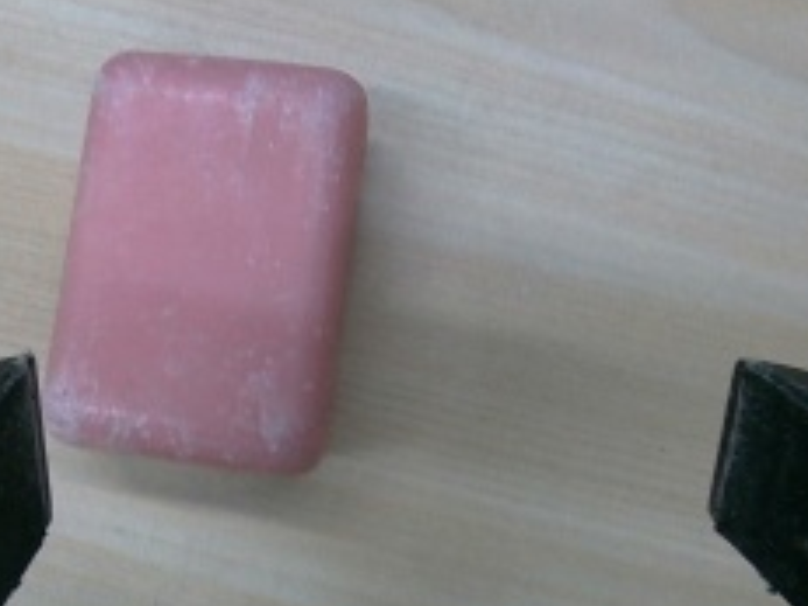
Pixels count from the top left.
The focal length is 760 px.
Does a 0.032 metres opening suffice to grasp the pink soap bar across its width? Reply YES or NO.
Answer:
NO
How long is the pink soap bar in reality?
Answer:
Somewhere around 0.075 metres.
